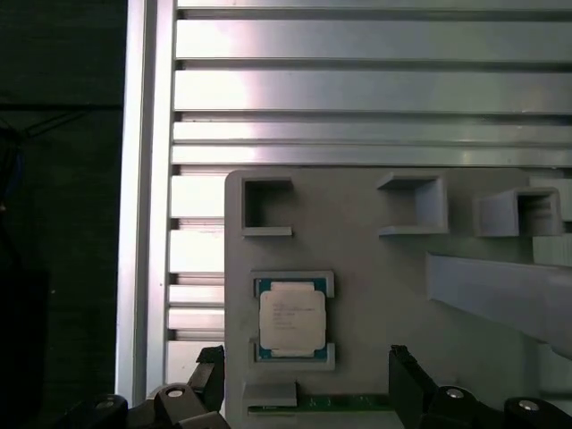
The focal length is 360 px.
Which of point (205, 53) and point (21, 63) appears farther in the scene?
point (21, 63)

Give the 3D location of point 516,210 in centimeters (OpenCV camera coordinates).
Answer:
(13.9, -0.5, 21.1)

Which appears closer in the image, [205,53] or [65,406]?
[205,53]

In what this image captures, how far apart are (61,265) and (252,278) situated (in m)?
1.093

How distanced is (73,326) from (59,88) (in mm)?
761

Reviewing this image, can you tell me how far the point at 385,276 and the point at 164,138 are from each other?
19.0 cm

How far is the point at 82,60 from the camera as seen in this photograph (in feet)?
3.738

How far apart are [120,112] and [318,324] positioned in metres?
1.119

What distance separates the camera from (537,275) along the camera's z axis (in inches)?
5.20

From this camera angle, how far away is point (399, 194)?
251 millimetres

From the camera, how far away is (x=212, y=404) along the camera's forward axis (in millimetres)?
121

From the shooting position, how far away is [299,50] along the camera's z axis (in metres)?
0.265

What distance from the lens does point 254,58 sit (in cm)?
26.4

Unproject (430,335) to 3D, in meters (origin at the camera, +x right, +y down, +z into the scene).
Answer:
(0.102, 0.082, 0.246)

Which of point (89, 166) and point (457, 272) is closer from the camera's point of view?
point (457, 272)

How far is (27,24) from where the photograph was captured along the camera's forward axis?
1150 mm

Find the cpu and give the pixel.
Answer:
(292,318)

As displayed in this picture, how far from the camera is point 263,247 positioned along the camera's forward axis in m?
0.251
